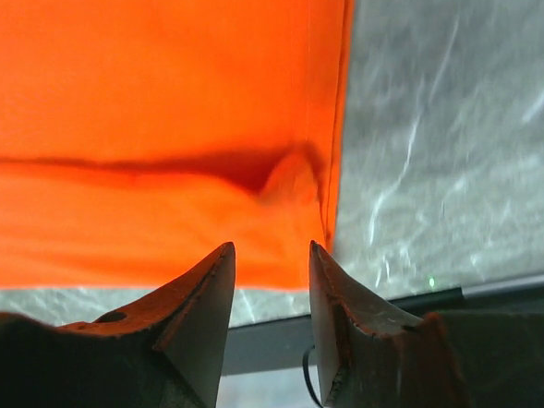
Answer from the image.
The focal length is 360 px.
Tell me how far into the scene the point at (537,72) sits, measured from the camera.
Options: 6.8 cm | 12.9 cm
12.9 cm
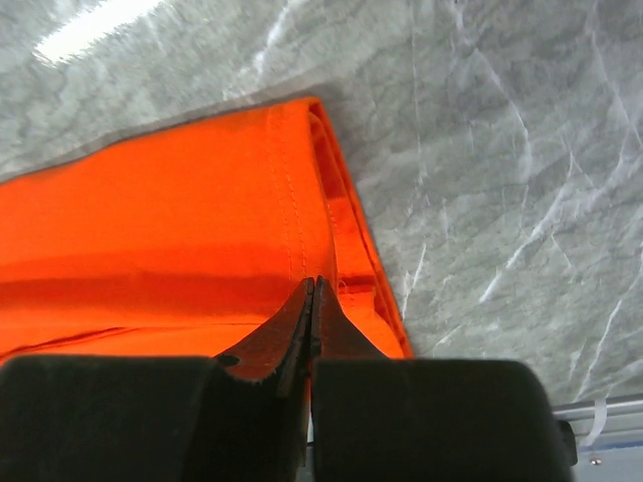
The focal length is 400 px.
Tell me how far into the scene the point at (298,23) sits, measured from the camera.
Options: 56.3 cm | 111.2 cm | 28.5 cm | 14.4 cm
14.4 cm
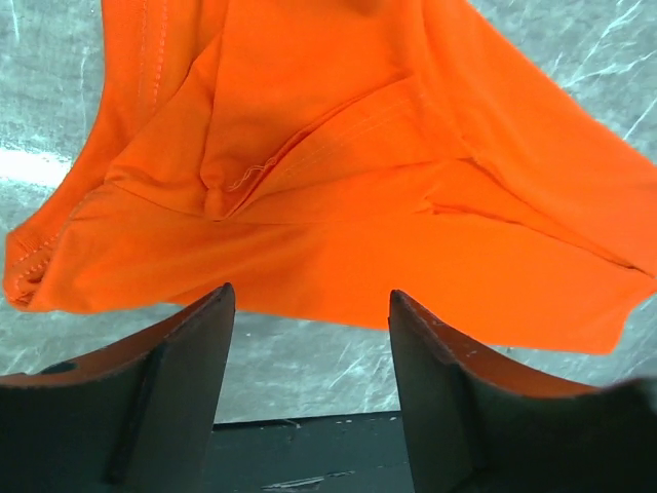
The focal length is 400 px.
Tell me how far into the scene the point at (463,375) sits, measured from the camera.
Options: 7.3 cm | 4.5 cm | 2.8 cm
7.3 cm
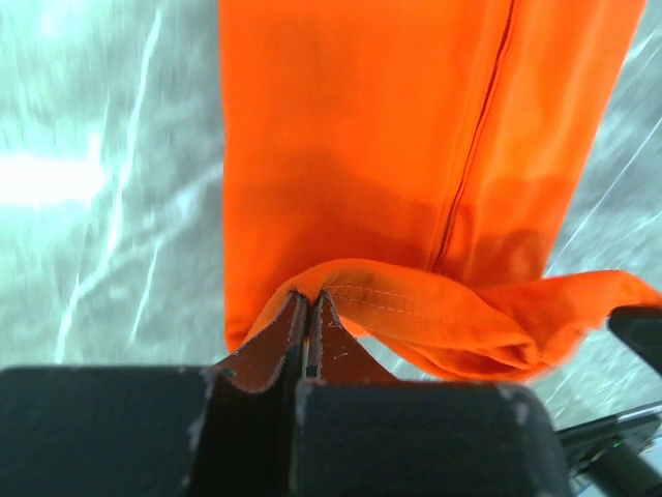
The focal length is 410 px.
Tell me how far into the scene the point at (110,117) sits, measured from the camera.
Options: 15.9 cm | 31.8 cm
15.9 cm
